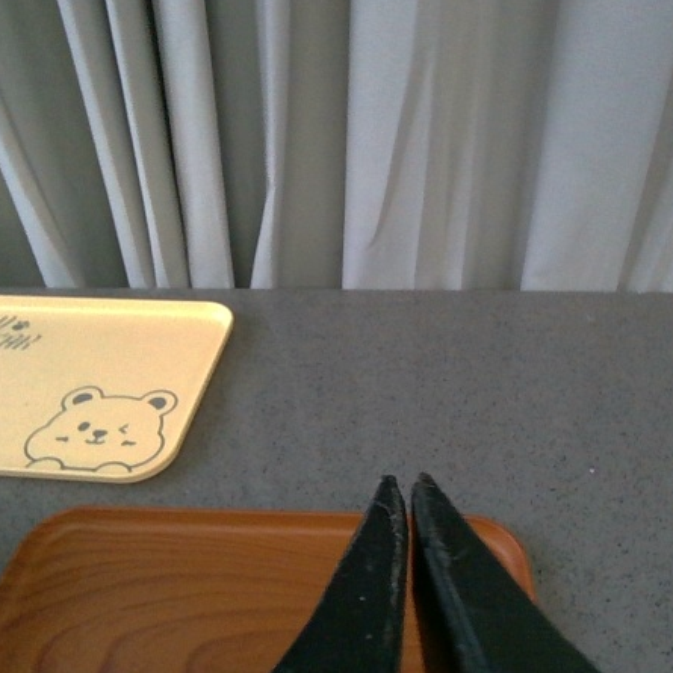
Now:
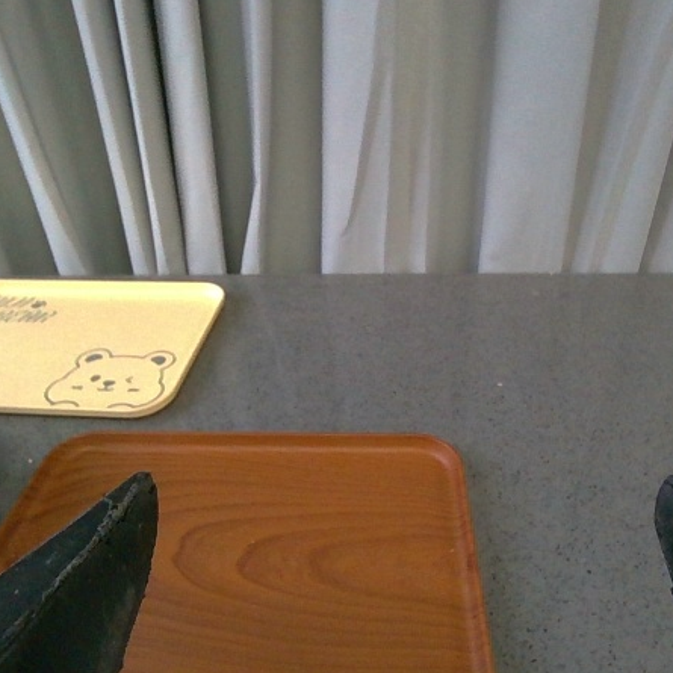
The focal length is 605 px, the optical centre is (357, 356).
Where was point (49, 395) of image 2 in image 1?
[28, 449]
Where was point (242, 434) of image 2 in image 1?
[258, 511]
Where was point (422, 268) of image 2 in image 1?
[458, 283]
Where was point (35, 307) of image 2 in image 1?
[16, 330]
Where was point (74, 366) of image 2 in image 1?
[60, 410]
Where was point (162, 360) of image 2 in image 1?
[162, 403]
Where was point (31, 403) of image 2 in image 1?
[7, 460]
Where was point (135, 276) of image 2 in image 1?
[130, 289]
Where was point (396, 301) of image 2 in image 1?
[430, 327]
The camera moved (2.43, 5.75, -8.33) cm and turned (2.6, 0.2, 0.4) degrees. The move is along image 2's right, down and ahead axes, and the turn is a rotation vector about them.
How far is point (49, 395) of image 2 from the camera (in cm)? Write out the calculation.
Same point in image 1: (28, 449)
Lens distortion: small
Without the rotation = (28, 449) rotated by (-2.6, -0.2, -0.4) degrees = (23, 480)
Shift in y = 480 − 395 = 85 px
Pixels from centre = 480 − 356 = 124 px
Depth = (focal length × move down − pixels from centre × move ahead) / shift = (605 × 5.75 − 124 × (-8.33)) / 85 = (3478.75 − (-1032.92)) / 85 = 4511.67 / 85 = 53.1 cm
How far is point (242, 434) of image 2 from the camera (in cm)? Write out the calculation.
Same point in image 1: (258, 511)
Lens distortion: small
Without the rotation = (258, 511) rotated by (-2.6, -0.2, -0.4) degrees = (256, 541)
Shift in y = 541 − 434 = 107 px
Pixels from centre = 541 − 356 = 185 px
Depth = (focal length × move down − pixels from centre × move ahead) / shift = (605 × 5.75 − 185 × (-8.33)) / 107 = (3478.75 − (-1541.05)) / 107 = 5019.8 / 107 = 46.9 cm
